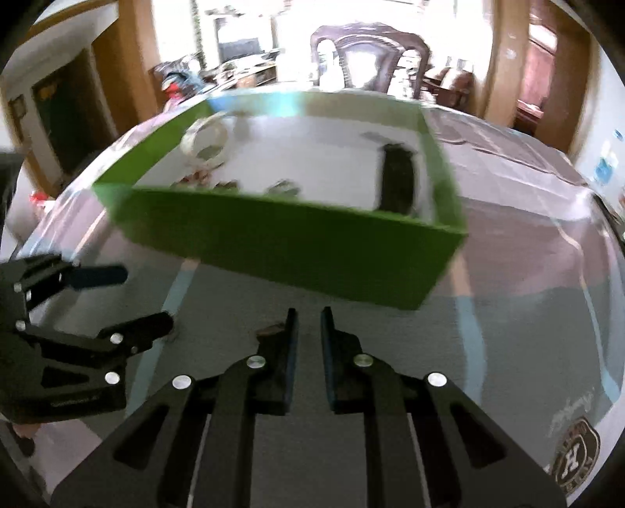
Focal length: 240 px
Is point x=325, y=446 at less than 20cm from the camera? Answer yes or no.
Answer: Yes
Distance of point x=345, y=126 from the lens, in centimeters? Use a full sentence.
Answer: Along the camera's viewing axis, point x=345, y=126 is 26.4cm out.
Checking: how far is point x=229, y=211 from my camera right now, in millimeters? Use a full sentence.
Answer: The depth of point x=229, y=211 is 136mm.
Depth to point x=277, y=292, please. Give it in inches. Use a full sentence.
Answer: Point x=277, y=292 sits 6.5in from the camera.
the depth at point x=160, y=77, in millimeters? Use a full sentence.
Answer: From where the picture was taken, point x=160, y=77 is about 1926mm away.
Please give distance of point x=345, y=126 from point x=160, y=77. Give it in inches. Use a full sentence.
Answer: The distance separating point x=345, y=126 and point x=160, y=77 is roughly 126.7in.
